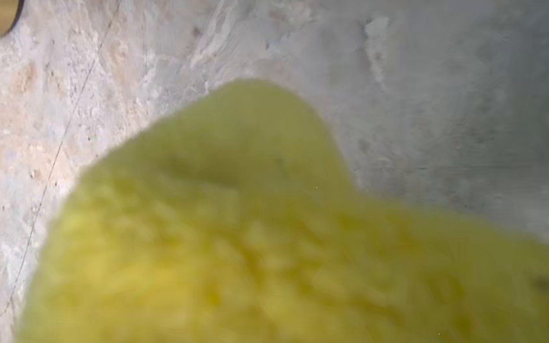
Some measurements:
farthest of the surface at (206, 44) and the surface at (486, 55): the surface at (206, 44)
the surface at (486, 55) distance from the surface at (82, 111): 19.3 cm
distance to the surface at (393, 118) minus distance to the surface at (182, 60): -3.7 cm
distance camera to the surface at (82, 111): 23.6 cm
